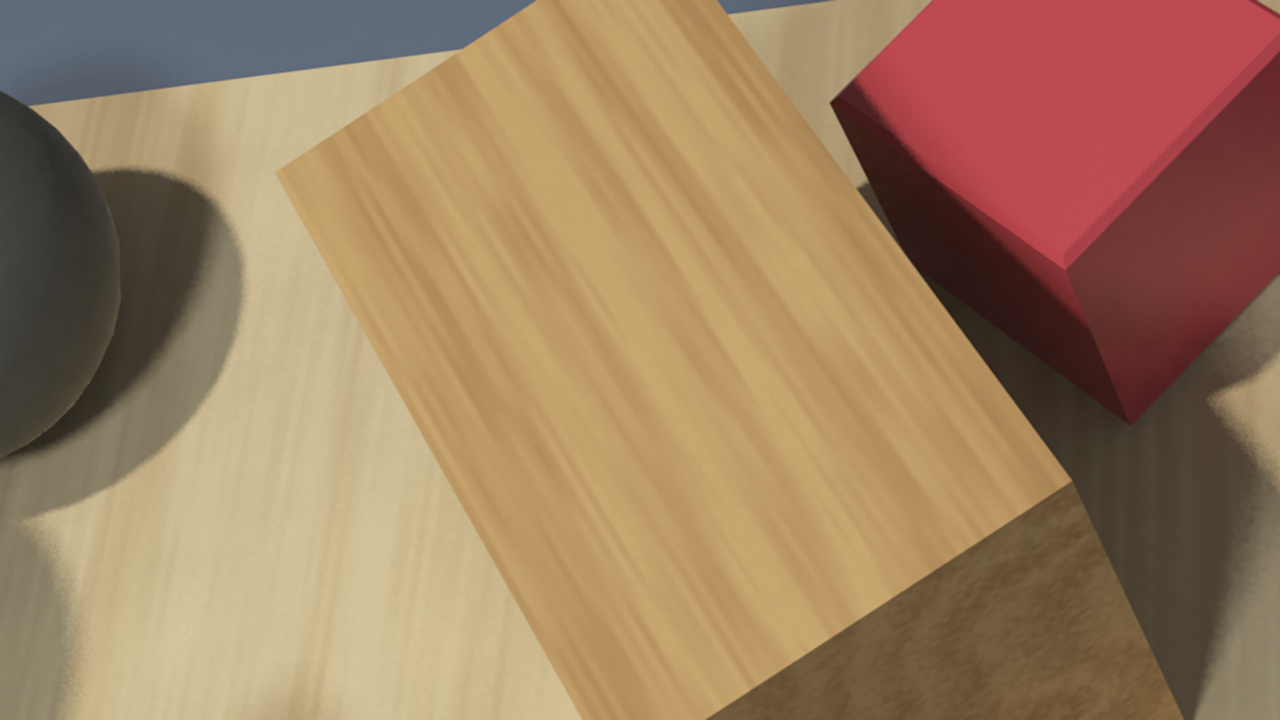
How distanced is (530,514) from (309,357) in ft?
0.406

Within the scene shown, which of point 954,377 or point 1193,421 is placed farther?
point 1193,421

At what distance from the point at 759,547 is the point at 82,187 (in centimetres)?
15.7

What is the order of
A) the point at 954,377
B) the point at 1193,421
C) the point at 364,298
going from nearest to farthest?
1. the point at 954,377
2. the point at 364,298
3. the point at 1193,421

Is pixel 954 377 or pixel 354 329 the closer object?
pixel 954 377

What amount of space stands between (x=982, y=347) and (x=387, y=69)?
0.395 feet

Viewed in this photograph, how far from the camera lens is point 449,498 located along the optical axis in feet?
1.431

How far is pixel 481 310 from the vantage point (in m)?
0.360

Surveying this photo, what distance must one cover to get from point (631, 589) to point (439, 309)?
0.050 m

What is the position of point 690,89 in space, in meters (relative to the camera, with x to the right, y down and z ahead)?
(0.006, -0.034, 0.366)

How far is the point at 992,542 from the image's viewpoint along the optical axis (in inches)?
12.69

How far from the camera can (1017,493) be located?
32.2cm

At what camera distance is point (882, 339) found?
338mm

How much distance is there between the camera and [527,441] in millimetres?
348

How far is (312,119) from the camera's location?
0.483 m

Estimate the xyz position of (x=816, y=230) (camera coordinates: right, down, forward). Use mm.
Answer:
(21, -15, 349)

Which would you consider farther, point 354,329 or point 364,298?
point 354,329

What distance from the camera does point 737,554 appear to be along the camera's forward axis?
1.084ft

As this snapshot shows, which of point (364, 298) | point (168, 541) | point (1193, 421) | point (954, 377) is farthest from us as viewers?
point (168, 541)

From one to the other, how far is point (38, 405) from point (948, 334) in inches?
6.48

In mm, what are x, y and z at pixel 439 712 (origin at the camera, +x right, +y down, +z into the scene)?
(-29, 50, 419)

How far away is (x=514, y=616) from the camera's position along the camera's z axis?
0.422 metres
